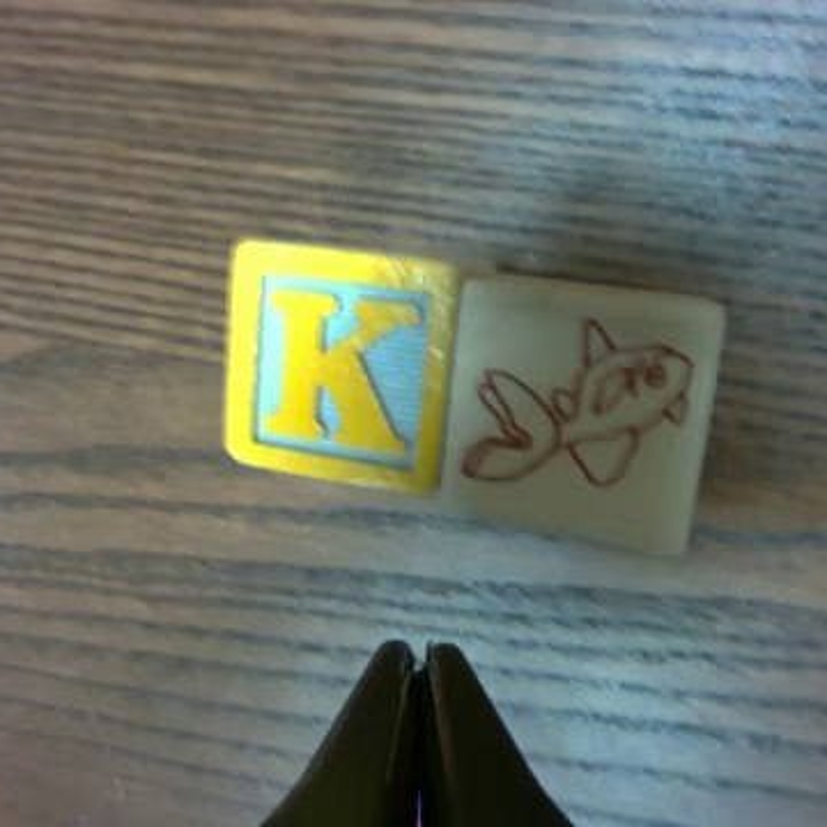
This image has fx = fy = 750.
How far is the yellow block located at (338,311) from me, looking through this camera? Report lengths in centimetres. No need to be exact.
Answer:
The yellow block located at (338,311) sits about 9 centimetres away.
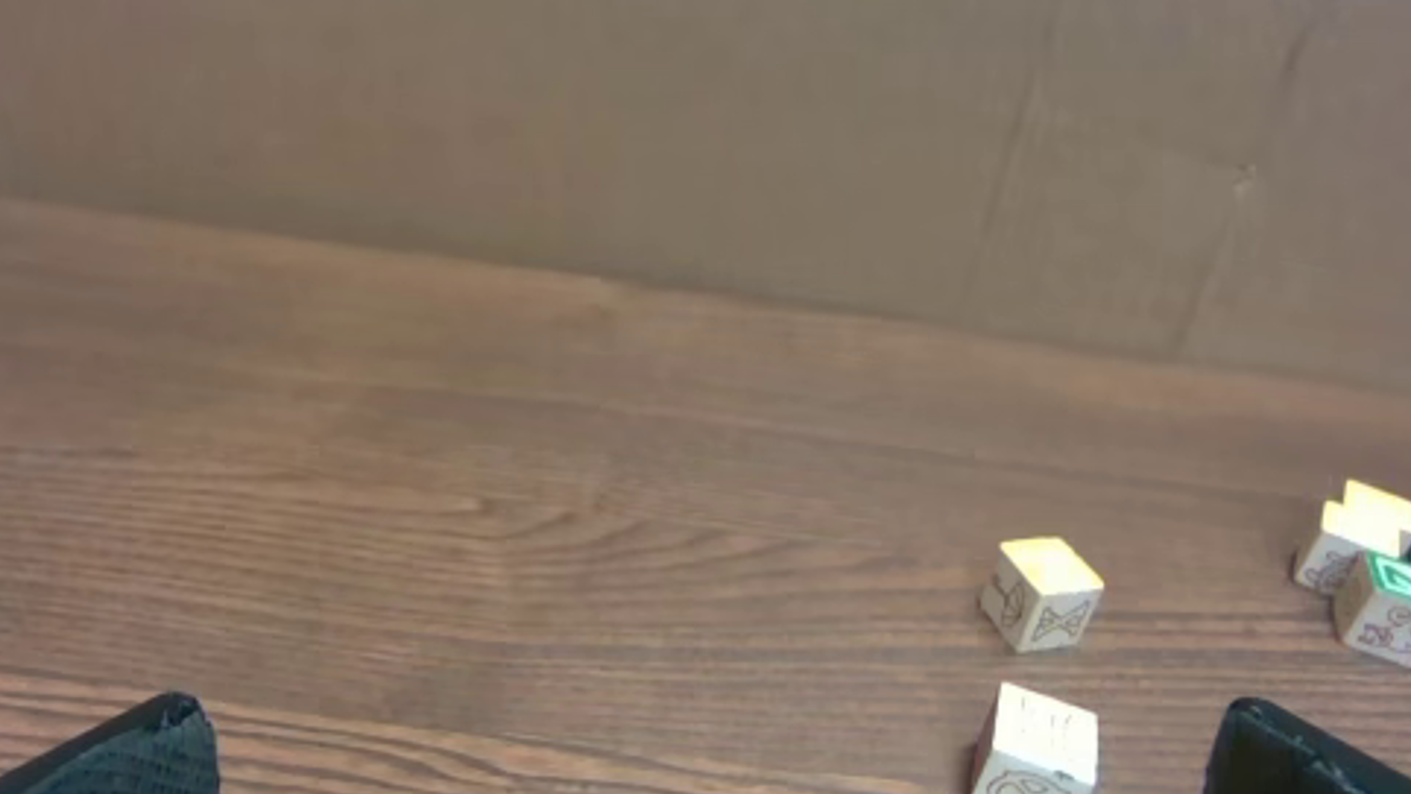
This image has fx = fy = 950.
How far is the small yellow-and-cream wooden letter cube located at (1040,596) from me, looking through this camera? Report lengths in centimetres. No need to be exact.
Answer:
The small yellow-and-cream wooden letter cube located at (1040,596) sits about 35 centimetres away.
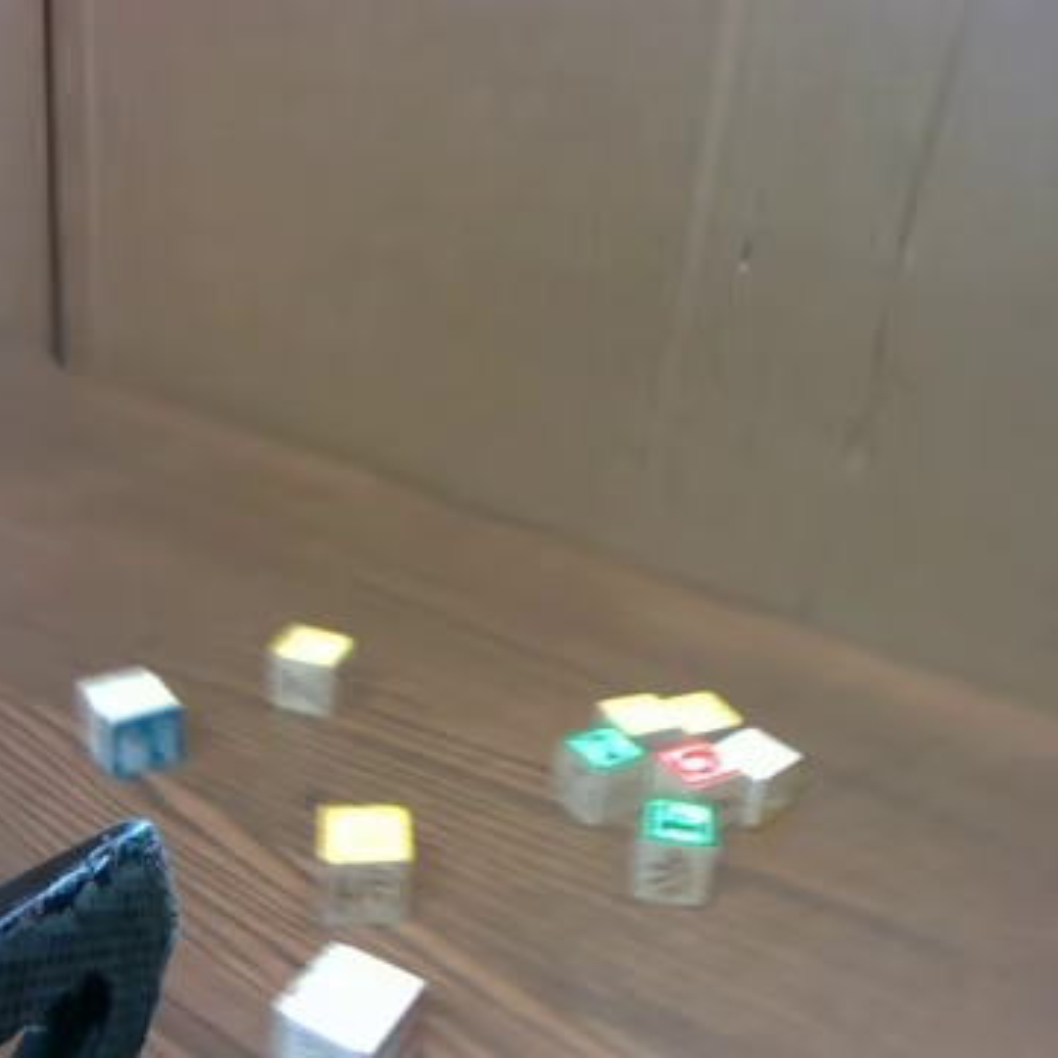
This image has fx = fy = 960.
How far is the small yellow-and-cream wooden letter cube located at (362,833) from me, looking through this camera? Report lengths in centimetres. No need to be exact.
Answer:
The small yellow-and-cream wooden letter cube located at (362,833) sits about 36 centimetres away.
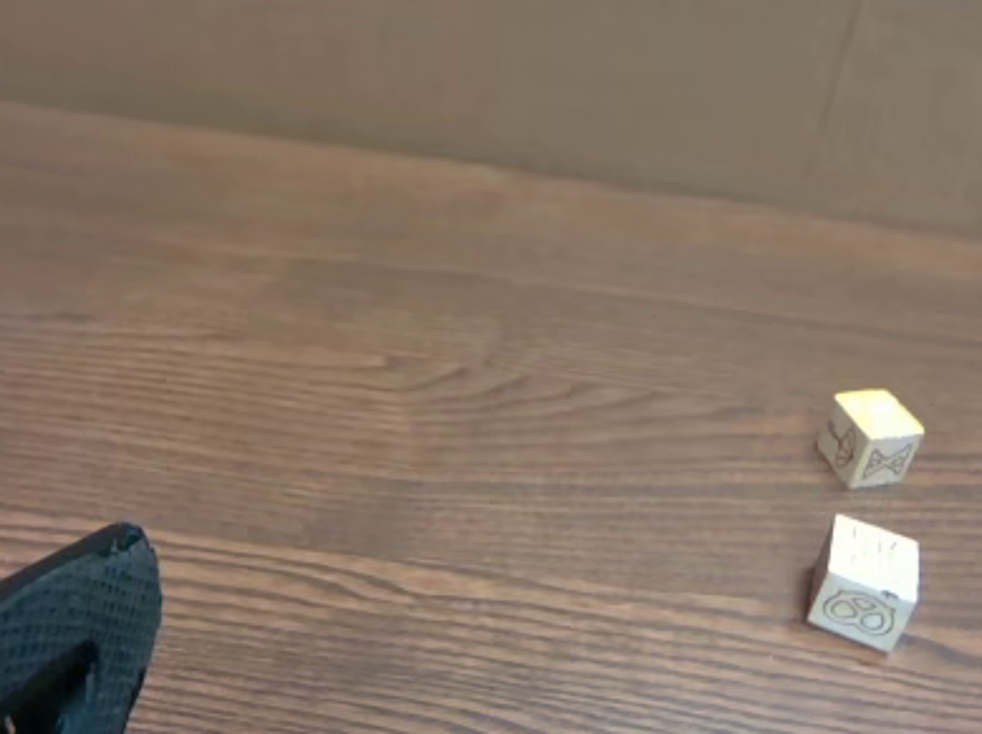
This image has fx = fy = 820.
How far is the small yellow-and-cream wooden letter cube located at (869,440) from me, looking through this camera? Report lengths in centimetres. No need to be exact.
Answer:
The small yellow-and-cream wooden letter cube located at (869,440) sits about 35 centimetres away.
